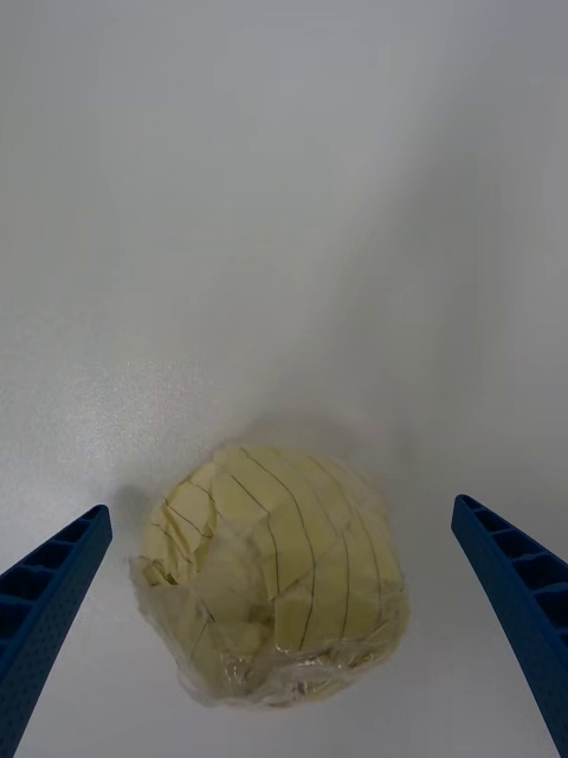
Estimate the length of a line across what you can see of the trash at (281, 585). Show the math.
Actual size ~ 6.1 cm
Edges: (201, 467), (348, 684)
Size in the image = sqrt((348 - 201)**2 + (684 - 467)**2) = 262 px
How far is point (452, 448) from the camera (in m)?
0.15
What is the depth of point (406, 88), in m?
0.15
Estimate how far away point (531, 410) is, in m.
0.16
